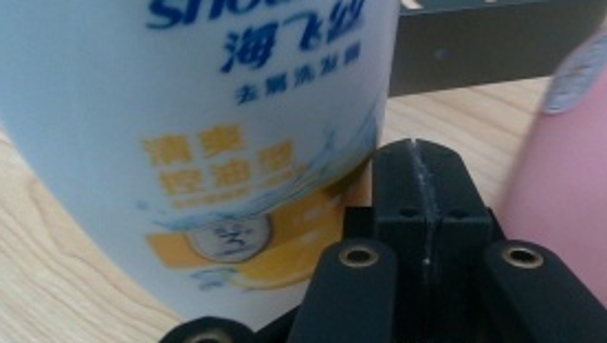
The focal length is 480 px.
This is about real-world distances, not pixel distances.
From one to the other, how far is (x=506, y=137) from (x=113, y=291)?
0.148 meters

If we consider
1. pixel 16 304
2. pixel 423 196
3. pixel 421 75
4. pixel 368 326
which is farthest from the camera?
pixel 421 75

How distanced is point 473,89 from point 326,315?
163 mm

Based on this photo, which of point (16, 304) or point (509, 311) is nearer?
point (509, 311)

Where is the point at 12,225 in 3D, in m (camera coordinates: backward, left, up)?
(-0.167, 0.093, -0.017)

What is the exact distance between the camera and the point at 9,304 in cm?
15.1

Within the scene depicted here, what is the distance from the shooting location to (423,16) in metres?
0.165

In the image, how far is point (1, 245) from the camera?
0.534ft

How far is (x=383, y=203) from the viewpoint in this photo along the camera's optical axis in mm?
81

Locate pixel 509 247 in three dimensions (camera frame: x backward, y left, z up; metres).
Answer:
(-0.071, -0.032, -0.012)

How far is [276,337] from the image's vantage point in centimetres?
6.5

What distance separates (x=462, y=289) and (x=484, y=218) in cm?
1.2

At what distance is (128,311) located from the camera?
148 millimetres

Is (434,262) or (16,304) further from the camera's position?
(16,304)

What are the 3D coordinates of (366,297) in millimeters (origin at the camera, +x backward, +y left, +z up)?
(-63, -8, -17)

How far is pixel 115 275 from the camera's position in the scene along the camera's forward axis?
155mm

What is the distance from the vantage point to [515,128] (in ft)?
0.601

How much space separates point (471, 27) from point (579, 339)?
0.143 m

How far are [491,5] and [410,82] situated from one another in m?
0.042

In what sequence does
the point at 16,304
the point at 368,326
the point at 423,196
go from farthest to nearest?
the point at 16,304 > the point at 423,196 > the point at 368,326

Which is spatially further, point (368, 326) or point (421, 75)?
point (421, 75)

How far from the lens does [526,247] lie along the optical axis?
7.1cm

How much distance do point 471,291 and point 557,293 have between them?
0.017m
